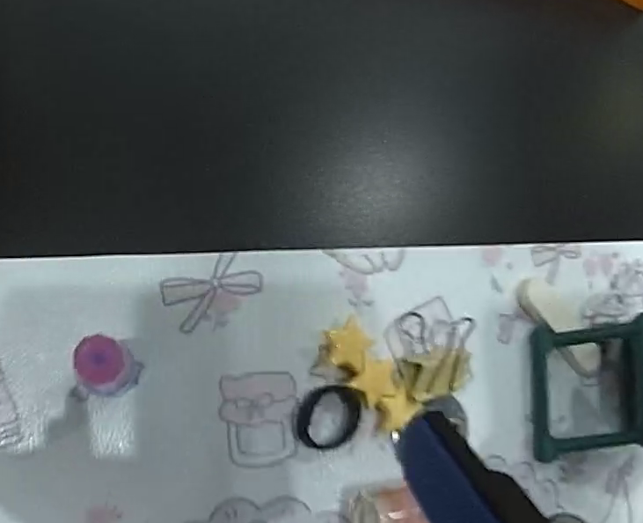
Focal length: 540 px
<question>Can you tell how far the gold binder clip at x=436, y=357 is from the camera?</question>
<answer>23.1 centimeters</answer>
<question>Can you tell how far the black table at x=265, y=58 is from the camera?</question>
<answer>25.3 centimeters</answer>
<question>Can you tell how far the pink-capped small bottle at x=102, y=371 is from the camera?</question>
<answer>14.9 centimeters</answer>
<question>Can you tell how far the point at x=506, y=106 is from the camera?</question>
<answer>30.0 centimeters</answer>
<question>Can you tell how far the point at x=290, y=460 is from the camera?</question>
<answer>20.5 centimeters</answer>
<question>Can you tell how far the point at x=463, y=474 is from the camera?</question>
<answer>9.5 centimeters</answer>
